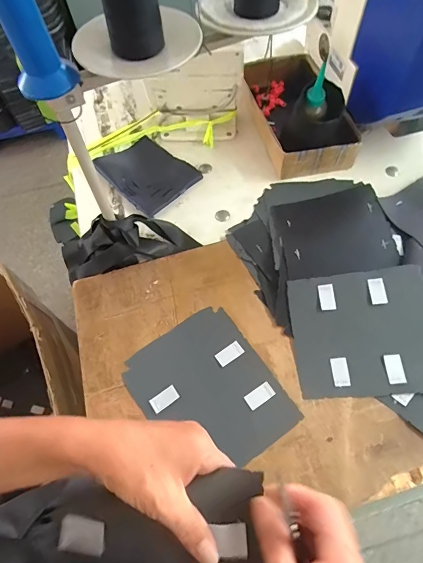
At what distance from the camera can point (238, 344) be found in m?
0.50

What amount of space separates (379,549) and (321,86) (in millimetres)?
1245

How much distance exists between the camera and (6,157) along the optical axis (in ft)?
6.91

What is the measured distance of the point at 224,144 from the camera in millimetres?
706

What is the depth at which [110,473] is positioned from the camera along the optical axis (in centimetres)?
22.7

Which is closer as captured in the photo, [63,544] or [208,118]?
[63,544]

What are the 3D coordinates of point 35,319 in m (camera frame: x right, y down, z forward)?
(-0.390, 0.083, 0.800)

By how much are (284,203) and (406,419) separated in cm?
37.1

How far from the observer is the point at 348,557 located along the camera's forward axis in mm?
211

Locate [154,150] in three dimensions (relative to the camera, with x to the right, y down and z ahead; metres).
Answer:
(-0.113, -0.257, 0.708)

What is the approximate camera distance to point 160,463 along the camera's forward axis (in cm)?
23.5

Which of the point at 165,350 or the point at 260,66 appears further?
the point at 260,66

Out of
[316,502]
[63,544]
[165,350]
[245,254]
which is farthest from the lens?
[245,254]

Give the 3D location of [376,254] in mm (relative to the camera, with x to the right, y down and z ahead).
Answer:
(243, -40, 530)

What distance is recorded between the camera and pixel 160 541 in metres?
0.25

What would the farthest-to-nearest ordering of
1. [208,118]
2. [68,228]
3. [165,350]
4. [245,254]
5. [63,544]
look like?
[68,228], [208,118], [245,254], [165,350], [63,544]

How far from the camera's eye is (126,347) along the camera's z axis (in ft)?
1.69

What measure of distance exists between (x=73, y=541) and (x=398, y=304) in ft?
1.49

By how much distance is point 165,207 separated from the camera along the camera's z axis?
0.64m

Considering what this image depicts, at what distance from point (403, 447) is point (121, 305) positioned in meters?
0.42

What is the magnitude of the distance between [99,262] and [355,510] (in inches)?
18.86

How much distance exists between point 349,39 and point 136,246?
19.17 inches

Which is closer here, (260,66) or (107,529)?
(107,529)
